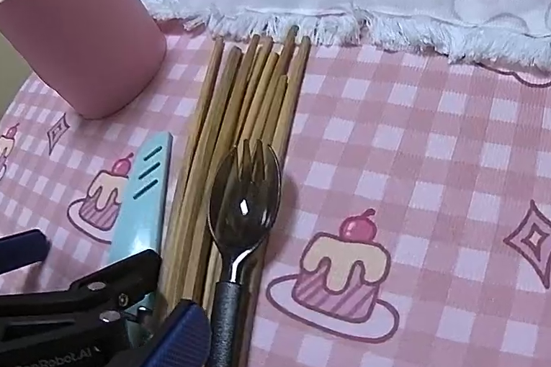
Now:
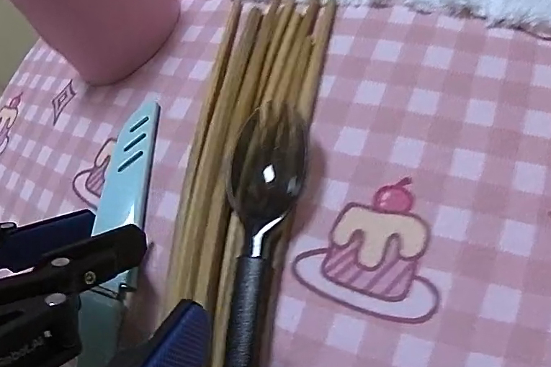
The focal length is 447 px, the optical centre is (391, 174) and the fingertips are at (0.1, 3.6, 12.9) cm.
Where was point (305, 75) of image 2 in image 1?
[279, 113]
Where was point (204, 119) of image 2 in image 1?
[188, 154]
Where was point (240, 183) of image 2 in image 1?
[219, 216]
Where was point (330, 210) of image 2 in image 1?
[300, 239]
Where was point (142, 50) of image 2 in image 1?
[130, 87]
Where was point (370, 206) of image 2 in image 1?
[337, 236]
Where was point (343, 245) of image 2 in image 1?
[312, 271]
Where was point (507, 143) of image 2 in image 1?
[465, 175]
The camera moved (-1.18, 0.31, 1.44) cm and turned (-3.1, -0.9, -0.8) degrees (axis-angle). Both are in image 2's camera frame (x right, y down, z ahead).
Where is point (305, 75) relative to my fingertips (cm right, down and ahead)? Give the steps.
In image 1: (279, 113)
Lens distortion: too large to triangulate
Depth ≈ 19.6 cm
Right of the camera ≈ -3.9 cm
Down from the camera ≈ -4.5 cm
Offset = (right, down, depth) − fingertips = (-3.9, -4.5, 19.6) − (0.1, 3.6, 12.9) = (-4.0, -8.1, 6.7) cm
Would the fingertips close on that exact spot? no
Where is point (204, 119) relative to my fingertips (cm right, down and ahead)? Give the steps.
In image 1: (188, 154)
Lens distortion: too large to triangulate
Depth ≈ 19.6 cm
Right of the camera ≈ -8.8 cm
Down from the camera ≈ -2.6 cm
Offset = (right, down, depth) − fingertips = (-8.8, -2.6, 19.6) − (0.1, 3.6, 12.9) = (-8.9, -6.2, 6.7) cm
Would the fingertips close on that exact spot? no
